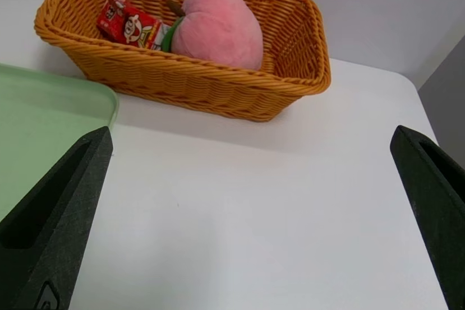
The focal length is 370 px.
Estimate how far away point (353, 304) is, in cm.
31.3
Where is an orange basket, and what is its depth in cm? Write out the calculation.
Location: (160, 76)
Opposite edges: (43, 3), (329, 70)
Span in pixels = sqrt((329 - 43)^2 + (70 - 3)^2) = 294 px
True span: about 29.1 cm
Distance from the camera = focal length * true span / span in pixels = 370 * 29.1 / 294 = 36.6 cm
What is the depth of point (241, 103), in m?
0.39
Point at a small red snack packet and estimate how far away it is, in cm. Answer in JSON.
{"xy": [132, 28], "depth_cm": 40.9}
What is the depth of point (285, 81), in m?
0.35
